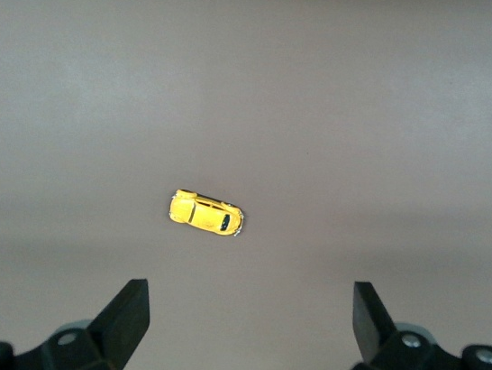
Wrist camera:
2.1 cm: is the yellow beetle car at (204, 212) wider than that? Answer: Yes
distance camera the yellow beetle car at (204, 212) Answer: Approx. 50.0 cm
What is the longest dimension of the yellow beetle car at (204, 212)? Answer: Approx. 10.6 cm
